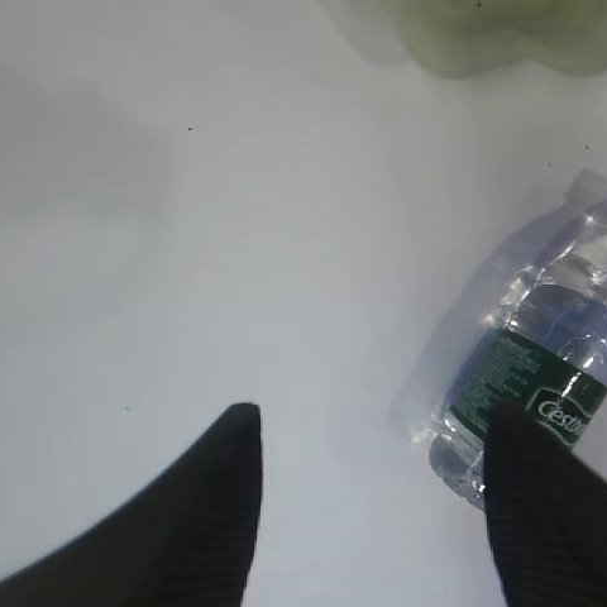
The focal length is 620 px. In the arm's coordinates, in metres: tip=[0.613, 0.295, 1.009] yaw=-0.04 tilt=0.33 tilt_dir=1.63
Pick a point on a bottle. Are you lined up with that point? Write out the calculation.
Bottle: pixel (569, 323)
Spot straight below the gripper: (381, 322)
Gap right in the image ≈ 0.090 m
Gap up in the image ≈ 0.006 m
Image right, in the arm's axes = (cos(yaw), sin(yaw)) = (cos(-0.04), sin(-0.04)) = (0.999, -0.040)
Image up, in the arm's axes = (-sin(yaw), cos(yaw)) = (0.040, 0.999)
Move = gap right · image right + gap up · image up = 0.090 · (0.999, -0.040) + 0.006 · (0.040, 0.999) = (0.090, 0.002) m
Target = tip + move = (0.613, 0.295) + (0.090, 0.002) = (0.703, 0.297) m
Length of the move = √(0.090² + 0.002²) = 0.090 m
Lined up (within 0.02 m)? 0.090 ≥ 0.02, so no
